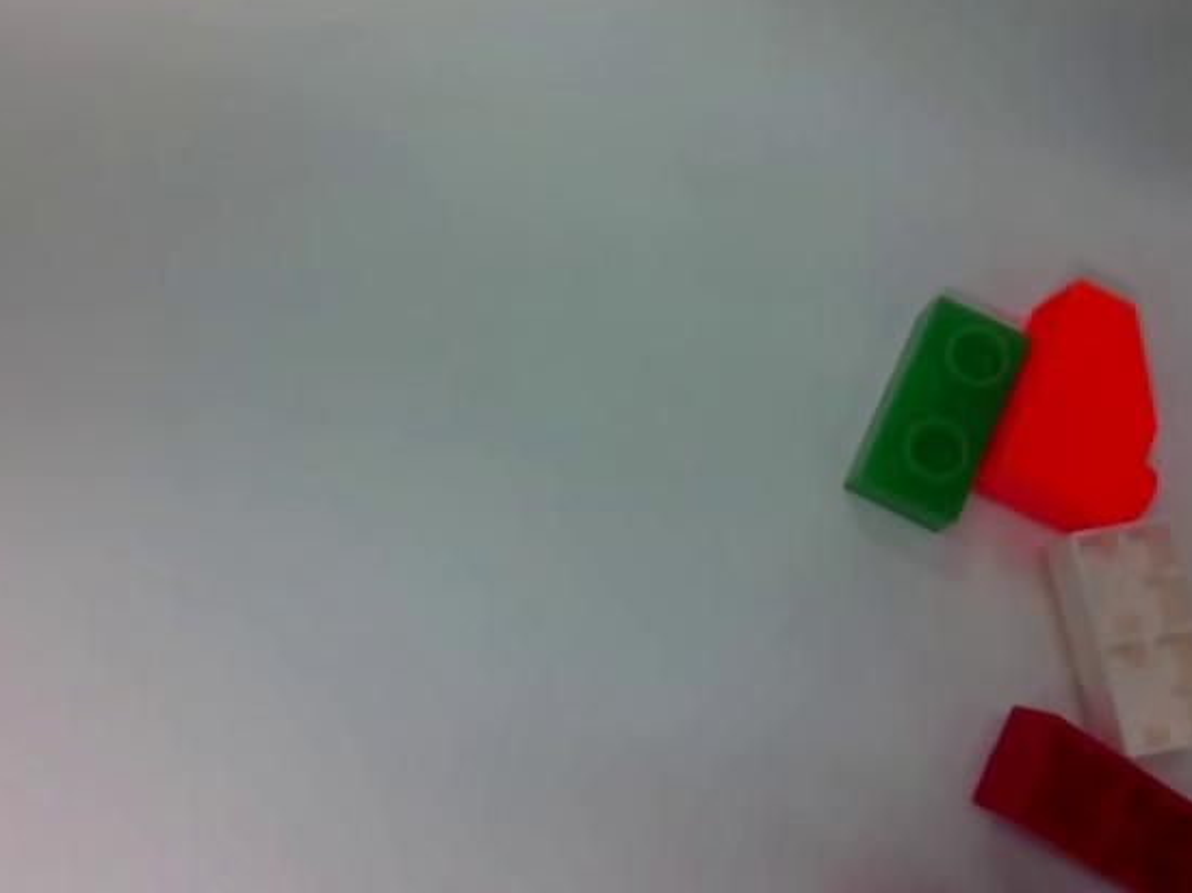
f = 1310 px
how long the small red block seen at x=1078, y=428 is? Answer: Roughly 3.4 cm at its longest.
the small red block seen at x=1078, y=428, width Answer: About 2.0 cm.
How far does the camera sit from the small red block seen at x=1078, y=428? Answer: Approximately 18.9 cm.
